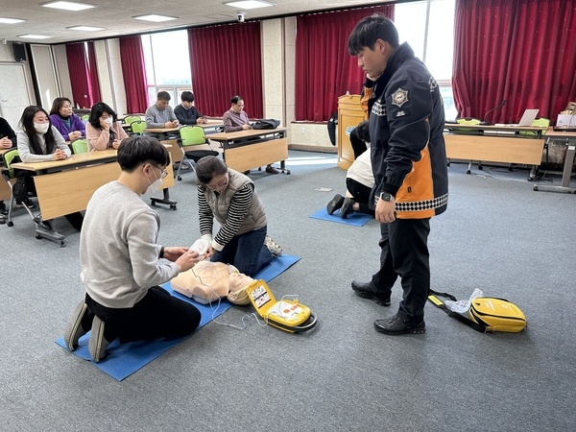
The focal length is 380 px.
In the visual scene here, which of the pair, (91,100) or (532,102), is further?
(91,100)

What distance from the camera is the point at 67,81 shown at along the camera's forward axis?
34.4 ft

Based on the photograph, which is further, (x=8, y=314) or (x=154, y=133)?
(x=154, y=133)

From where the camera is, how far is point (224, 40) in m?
7.84

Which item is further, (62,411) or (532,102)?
(532,102)

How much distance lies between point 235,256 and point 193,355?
33.7 inches

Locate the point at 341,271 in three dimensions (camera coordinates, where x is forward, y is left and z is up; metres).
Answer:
(2.72, -0.38, -0.39)

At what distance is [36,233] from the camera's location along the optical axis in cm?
354

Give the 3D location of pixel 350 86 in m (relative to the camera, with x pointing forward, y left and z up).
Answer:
(6.84, -1.13, 2.31)

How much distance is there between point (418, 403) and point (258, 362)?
2.38 ft

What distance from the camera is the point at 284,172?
230 inches

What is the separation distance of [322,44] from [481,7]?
2603 mm

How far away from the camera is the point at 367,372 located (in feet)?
5.72

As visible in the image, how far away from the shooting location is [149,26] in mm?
7793

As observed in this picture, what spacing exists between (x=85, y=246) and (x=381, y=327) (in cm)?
148

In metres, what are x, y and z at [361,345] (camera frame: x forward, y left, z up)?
(1.93, -0.37, -0.65)

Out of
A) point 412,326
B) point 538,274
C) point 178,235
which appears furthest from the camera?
point 178,235

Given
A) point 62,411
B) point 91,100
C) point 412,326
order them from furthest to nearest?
1. point 91,100
2. point 412,326
3. point 62,411

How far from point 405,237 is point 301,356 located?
76 centimetres

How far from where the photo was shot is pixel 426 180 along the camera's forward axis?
5.44 feet

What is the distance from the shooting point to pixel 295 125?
25.1 feet

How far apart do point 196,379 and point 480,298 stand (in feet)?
5.14

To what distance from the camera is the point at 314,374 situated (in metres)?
1.74
